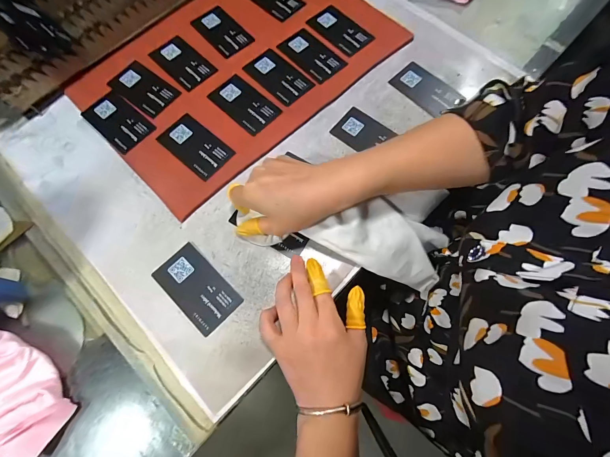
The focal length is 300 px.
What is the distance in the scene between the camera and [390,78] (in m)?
0.394

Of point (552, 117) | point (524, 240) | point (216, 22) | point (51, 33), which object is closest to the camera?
point (524, 240)

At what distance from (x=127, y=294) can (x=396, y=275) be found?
281 millimetres

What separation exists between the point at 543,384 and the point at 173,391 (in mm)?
283

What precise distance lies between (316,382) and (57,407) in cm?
23.1

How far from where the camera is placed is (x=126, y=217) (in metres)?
0.341

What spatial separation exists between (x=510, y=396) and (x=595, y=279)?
0.233 feet

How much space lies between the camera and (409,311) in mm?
389

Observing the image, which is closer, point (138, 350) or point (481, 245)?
point (481, 245)

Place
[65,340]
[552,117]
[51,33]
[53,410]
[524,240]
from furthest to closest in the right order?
[51,33], [65,340], [53,410], [552,117], [524,240]

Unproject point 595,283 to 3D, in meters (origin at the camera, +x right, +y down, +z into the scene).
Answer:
(0.141, 0.027, 0.148)

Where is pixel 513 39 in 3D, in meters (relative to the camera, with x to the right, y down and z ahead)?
(0.290, -0.263, 0.422)

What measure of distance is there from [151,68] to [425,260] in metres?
0.421

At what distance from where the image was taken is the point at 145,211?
343 millimetres

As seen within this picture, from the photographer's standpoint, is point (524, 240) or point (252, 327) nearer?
point (524, 240)

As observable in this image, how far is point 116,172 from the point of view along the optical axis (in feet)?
1.176

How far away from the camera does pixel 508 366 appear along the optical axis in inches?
6.03

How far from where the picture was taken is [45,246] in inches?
12.94

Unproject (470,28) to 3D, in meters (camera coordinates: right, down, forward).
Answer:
(0.235, -0.285, 0.431)

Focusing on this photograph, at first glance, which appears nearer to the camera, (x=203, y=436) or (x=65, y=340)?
(x=203, y=436)

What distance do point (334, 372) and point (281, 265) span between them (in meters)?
0.114

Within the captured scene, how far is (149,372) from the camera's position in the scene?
0.287 meters

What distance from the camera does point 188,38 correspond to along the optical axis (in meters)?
0.417
